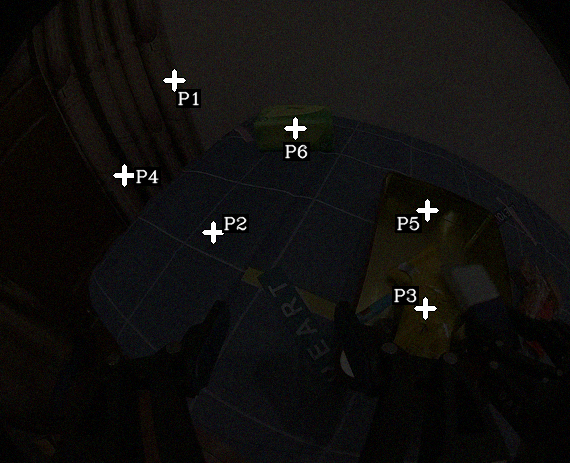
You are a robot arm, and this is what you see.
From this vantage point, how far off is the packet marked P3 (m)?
0.153 m.

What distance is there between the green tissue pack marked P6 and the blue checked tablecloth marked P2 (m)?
0.212 m.

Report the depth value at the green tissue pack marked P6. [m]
0.322 m.

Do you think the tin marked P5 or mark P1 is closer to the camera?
The tin marked P5.

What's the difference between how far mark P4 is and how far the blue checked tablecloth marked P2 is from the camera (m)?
0.291 m.

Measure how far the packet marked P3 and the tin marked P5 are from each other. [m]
0.160 m.

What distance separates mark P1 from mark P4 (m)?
0.388 m.

